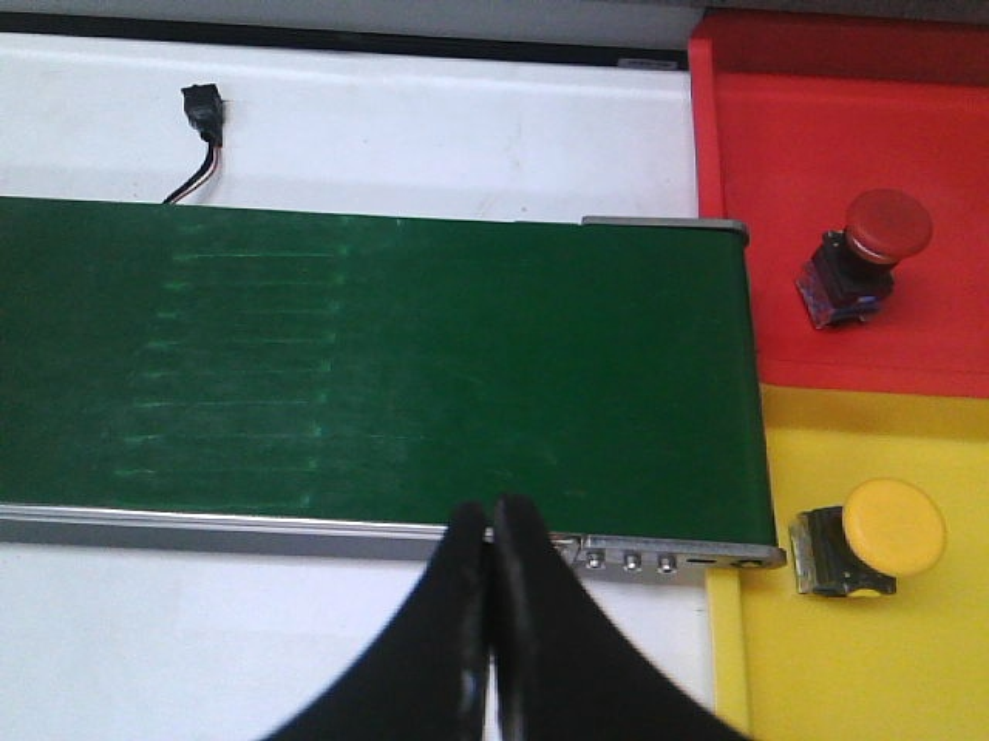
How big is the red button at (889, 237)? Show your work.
True size ~ 3.6 cm
Edges: (889, 190), (889, 263)
Apparent size = 263 - 190 = 73 px
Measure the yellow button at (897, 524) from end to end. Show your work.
True size ~ 3.8 cm
Edges: (851, 547), (936, 505)
Apparent size = sqrt((936 - 851)**2 + (547 - 505)**2) = 95 px
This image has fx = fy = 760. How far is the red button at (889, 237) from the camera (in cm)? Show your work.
Depth = focal length * true size / apparent size = 760 * 3.6 / 73 = 37.5 cm
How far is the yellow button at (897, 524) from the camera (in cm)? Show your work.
Depth = focal length * true size / apparent size = 760 * 3.8 / 95 = 30.4 cm
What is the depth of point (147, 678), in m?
0.341
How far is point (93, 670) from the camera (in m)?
0.342
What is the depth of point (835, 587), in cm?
32.7
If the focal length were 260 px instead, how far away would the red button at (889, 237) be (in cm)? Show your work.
Depth = focal length * true size / apparent size = 260 * 3.6 / 73 = 12.8 cm
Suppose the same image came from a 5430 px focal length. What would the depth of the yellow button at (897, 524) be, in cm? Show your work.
Depth = focal length * true size / apparent size = 5430 * 3.8 / 95 = 217.2 cm
